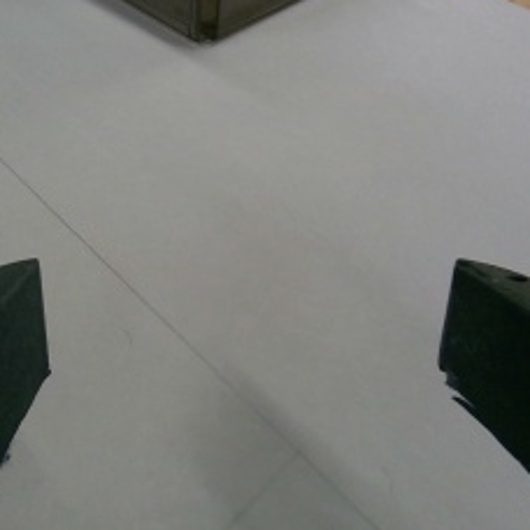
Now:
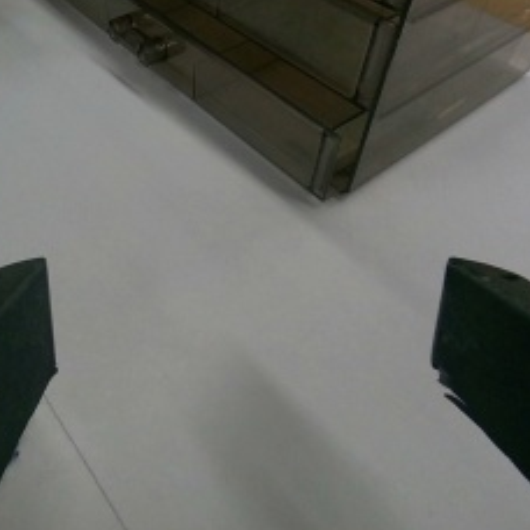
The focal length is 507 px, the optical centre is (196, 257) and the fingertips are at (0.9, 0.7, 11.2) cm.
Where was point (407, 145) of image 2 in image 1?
[263, 9]
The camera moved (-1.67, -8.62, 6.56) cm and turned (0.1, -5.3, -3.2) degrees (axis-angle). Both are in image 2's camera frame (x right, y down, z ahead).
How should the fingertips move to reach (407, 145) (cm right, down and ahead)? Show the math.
Same point in image 1: (263, 9)
Lens distortion: small
Without the rotation = (263, 9) rotated by (-0.1, 5.3, 3.2) degrees = (325, 11)
Shift in y = 11 - 145 = -134 px
Pixels from centre = 11 - 257 = -246 px
Depth = (focal length × move down - pixels from centre × move ahead) / shift = (507 × (-8.62) - (-246) × 6.56) / (-134) = (-4370.34 - (-1613.76)) / (-134) = -2756.58 / (-134) = 20.6 cm
Right of the camera = (x - centre x) × depth / focal length = (407 - 196) × 20.6 / 507 = 8.6 cm
Down from the camera = (y - centre y) × depth / focal length = (145 - 257) × 20.6 / 507 = -4.6 cm
Offset = (right, down, depth) - fingertips = (8.6, -4.6, 20.6) - (0.9, 0.7, 11.2) = (7.7, -5.3, 9.4) cm
Would the fingertips close on that exact spot? no
